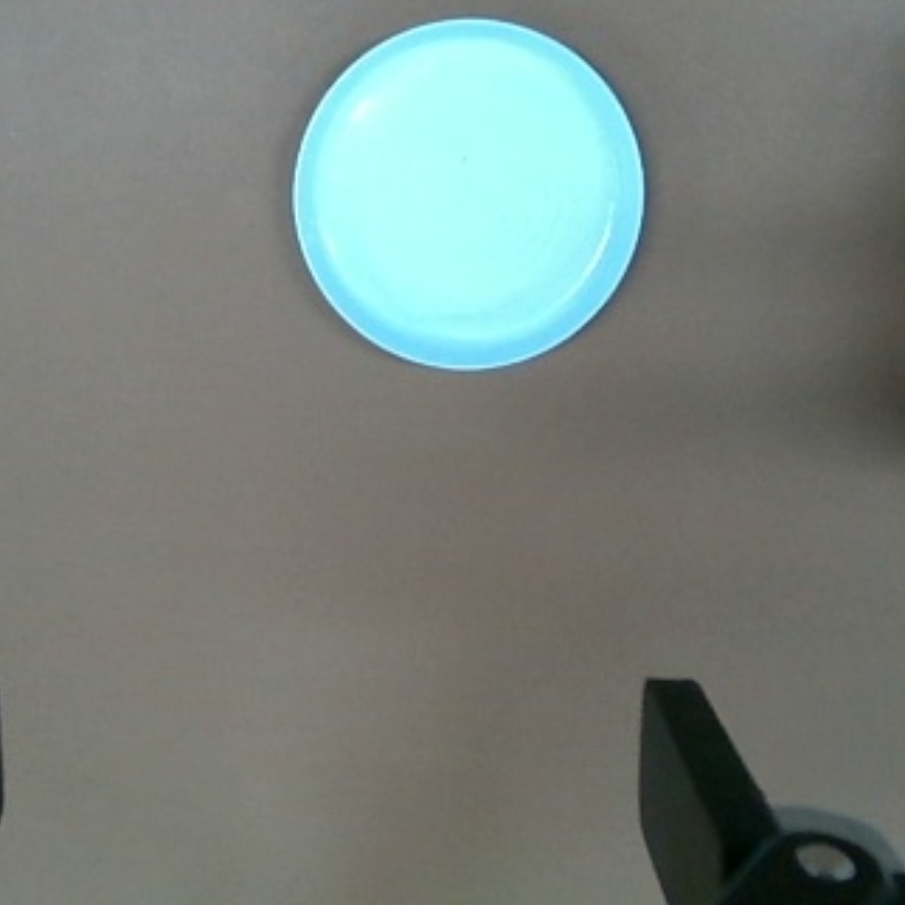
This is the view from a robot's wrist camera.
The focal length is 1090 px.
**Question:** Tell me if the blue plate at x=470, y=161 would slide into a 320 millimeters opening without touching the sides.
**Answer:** Yes.

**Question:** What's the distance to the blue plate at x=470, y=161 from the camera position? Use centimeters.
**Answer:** 58.9 centimeters.

